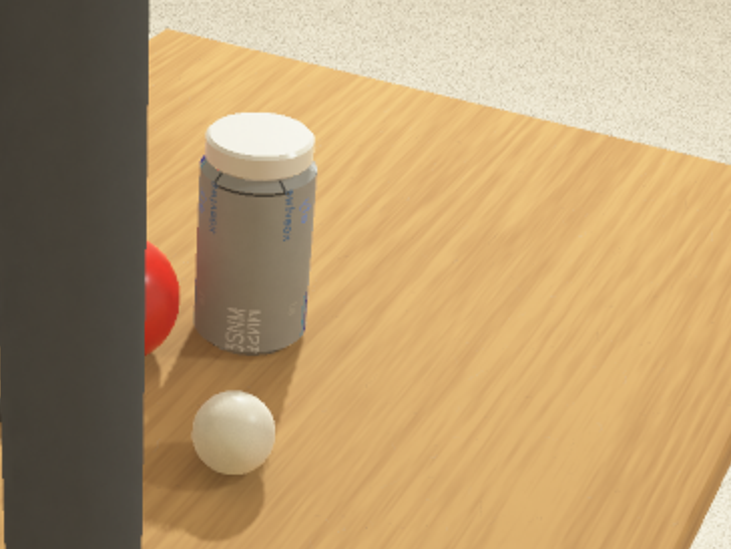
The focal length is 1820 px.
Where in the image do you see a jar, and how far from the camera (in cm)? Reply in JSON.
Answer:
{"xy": [254, 232], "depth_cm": 99.0}

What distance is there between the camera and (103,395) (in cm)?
56.1

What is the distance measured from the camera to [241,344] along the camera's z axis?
3.367 feet

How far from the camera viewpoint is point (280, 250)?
1.00m

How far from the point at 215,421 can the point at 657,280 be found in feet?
1.17

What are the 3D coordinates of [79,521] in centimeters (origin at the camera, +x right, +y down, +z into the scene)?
(-9.2, 8.0, 58.1)

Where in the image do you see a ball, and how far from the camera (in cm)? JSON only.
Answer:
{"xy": [233, 433], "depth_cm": 91.0}

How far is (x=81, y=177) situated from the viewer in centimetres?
52.1

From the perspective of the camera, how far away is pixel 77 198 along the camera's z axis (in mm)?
524

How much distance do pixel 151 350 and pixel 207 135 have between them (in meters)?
0.12

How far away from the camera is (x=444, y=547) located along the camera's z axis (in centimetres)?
90.0

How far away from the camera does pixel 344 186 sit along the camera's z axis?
1.23 metres

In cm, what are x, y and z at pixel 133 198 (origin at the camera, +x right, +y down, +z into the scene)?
(-6.9, -2.3, 53.7)

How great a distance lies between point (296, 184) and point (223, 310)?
0.285 feet

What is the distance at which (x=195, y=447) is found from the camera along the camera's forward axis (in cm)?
92.5
